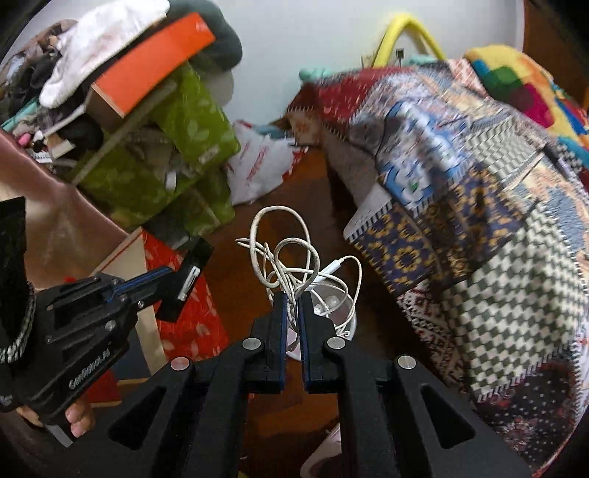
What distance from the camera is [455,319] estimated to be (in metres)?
0.238

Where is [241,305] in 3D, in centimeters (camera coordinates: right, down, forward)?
(-15.6, 21.0, 73.3)

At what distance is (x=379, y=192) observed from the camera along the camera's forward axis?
0.289m

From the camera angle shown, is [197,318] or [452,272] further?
[197,318]

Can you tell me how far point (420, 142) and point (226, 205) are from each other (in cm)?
73.0

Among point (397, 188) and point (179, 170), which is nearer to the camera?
point (397, 188)

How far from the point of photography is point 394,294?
1.093ft

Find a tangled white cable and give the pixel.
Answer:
[295,253]

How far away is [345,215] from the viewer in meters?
0.774

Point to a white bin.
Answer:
(341,318)

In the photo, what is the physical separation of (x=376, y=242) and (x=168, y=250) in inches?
23.16

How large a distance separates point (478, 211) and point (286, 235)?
2.089 feet

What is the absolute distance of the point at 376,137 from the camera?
303mm

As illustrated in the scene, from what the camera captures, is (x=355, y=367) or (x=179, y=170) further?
(x=179, y=170)

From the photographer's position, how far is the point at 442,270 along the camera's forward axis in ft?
0.874

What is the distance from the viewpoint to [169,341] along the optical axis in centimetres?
41.1

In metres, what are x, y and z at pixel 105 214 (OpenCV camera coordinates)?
(-0.516, -0.081, 0.487)

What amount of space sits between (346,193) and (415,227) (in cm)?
42.8

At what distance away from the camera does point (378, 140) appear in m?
0.303
